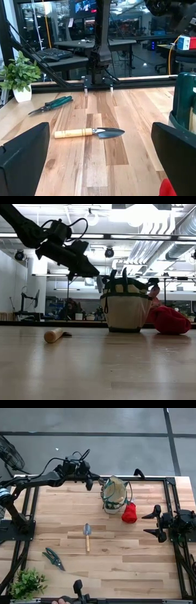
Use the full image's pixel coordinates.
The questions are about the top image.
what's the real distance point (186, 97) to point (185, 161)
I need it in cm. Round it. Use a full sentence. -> The actual distance between point (186, 97) and point (185, 161) is close to 19 centimeters.
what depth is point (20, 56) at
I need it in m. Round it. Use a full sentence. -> Seen from the camera, point (20, 56) lies at a depth of 0.64 meters.
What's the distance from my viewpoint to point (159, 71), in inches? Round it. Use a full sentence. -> Point (159, 71) is at a depth of 156 inches.
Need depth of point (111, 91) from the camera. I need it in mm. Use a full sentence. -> Along the camera's viewing axis, point (111, 91) is 734 millimeters out.
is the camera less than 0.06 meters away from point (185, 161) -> nope
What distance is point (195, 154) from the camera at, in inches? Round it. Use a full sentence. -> Along the camera's viewing axis, point (195, 154) is 3 inches out.
